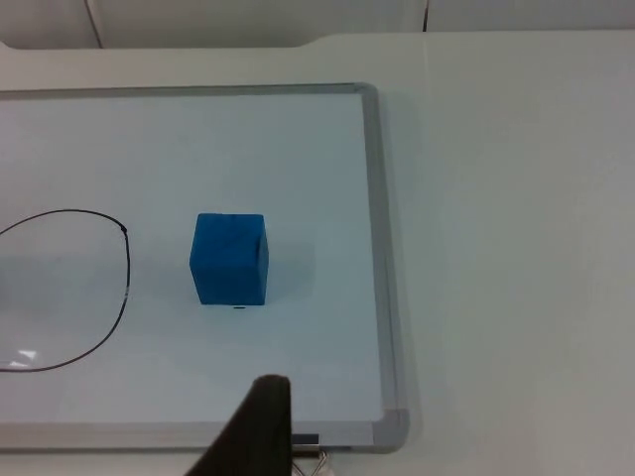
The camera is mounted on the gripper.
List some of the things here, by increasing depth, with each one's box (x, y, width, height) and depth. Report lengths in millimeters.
- blue cube: [190, 213, 79, 92], 413 mm
- whiteboard: [0, 86, 394, 344], 560 mm

